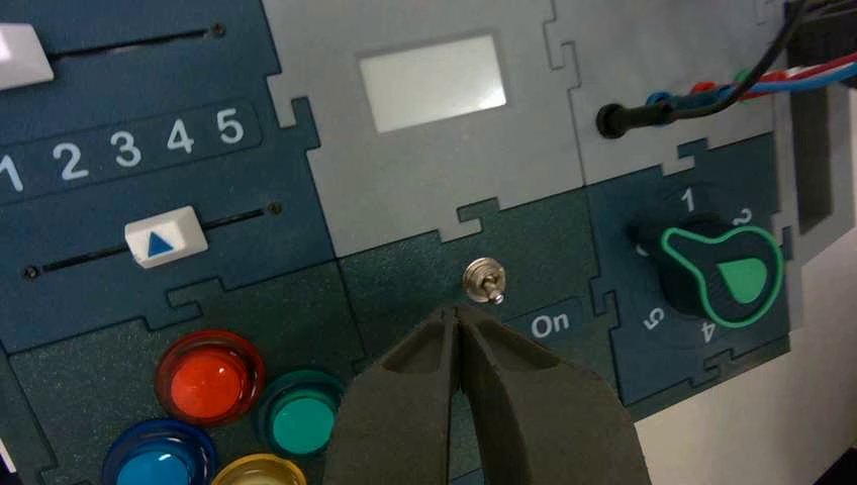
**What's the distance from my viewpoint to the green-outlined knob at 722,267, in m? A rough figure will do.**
Approx. 0.18 m

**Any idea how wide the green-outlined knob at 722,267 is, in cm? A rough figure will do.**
Approx. 5 cm

